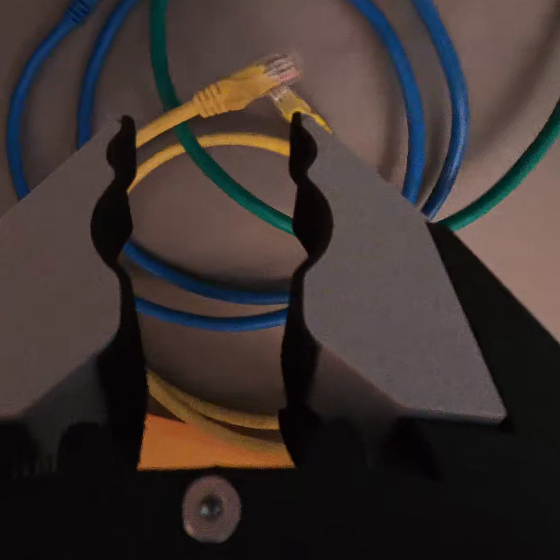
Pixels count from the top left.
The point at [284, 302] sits 236mm from the camera.
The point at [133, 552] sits 53mm from the camera.
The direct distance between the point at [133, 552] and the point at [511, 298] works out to 65mm.
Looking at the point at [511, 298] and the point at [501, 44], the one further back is the point at [501, 44].
